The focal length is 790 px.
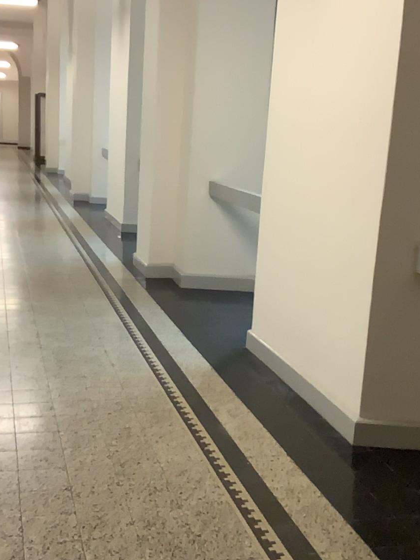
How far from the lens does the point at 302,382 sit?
446 cm

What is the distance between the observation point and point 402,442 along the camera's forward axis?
12.2 feet

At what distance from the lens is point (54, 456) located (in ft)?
11.2

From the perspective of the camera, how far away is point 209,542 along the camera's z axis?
2.79 metres

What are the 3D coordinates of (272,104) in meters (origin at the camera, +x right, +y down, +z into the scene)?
(0.37, -1.03, 4.69)

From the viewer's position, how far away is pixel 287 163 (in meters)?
4.60

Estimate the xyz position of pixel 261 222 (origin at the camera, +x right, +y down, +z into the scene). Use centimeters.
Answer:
(31, -34, 482)

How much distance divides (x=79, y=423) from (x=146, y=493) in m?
0.78

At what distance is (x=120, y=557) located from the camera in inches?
104

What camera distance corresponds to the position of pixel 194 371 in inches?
183

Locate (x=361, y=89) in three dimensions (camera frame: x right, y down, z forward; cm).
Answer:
(71, -89, 376)

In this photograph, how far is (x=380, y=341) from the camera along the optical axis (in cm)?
366

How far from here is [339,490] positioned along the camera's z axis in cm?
327
